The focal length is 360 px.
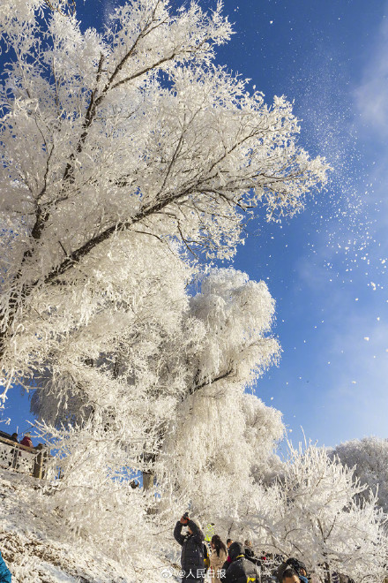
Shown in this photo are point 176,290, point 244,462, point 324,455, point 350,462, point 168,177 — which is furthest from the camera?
point 350,462

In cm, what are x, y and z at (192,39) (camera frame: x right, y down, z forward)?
(-2, -391, 562)

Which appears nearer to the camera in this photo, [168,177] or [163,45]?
[168,177]

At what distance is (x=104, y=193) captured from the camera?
4480 mm

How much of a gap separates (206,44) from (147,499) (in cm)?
838

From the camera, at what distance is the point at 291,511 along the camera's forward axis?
6.37 meters

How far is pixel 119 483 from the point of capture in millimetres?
6535

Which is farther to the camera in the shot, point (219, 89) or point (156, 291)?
point (156, 291)

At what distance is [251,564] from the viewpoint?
502 cm

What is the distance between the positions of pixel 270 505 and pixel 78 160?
11.1 m

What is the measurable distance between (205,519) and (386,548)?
245 inches

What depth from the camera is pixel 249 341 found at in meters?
14.1

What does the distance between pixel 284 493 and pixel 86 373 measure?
460 cm

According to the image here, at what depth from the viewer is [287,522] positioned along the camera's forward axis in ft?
20.5

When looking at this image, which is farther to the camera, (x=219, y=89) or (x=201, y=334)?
(x=201, y=334)

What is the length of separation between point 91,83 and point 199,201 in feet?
8.96

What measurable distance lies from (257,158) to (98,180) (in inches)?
86.1

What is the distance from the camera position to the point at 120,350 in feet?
35.7

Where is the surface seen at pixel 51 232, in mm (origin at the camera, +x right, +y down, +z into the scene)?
(-1798, -740, 4570)

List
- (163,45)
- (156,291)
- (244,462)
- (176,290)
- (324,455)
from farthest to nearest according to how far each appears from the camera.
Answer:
1. (244,462)
2. (176,290)
3. (156,291)
4. (324,455)
5. (163,45)

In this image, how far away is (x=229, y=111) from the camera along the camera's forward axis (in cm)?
463

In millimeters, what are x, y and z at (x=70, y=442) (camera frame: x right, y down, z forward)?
(-2218, 2708, 6480)

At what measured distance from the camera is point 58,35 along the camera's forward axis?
5617 mm
